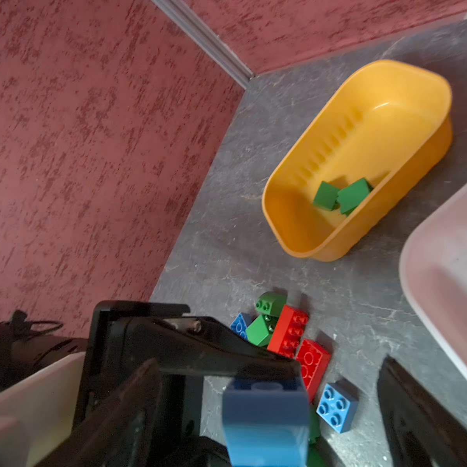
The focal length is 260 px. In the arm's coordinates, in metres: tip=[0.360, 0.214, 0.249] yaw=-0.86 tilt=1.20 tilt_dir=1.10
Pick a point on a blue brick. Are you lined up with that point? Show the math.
Blue brick: pixel (264, 420)
Going straight down, the gripper lands at: (294, 379)
Gap right in the image ≈ -0.003 m
Gap up in the image ≈ -0.013 m
Image right, in the arm's axes = (cos(yaw), sin(yaw)) = (cos(-0.86), sin(-0.86)) = (0.652, -0.758)
Image up, in the arm's axes = (-sin(yaw), cos(yaw)) = (0.758, 0.652)
Move = gap right · image right + gap up · image up = -0.003 · (0.652, -0.758) + (-0.013) · (0.758, 0.652) = (-0.012, -0.006) m
Target = tip + move = (0.360, 0.214) + (-0.012, -0.006) = (0.348, 0.208) m
Distance to move = √((-0.012)² + (-0.006)²) = 0.013 m
Lined up (within 0.02 m)? 0.013 < 0.02, so yes
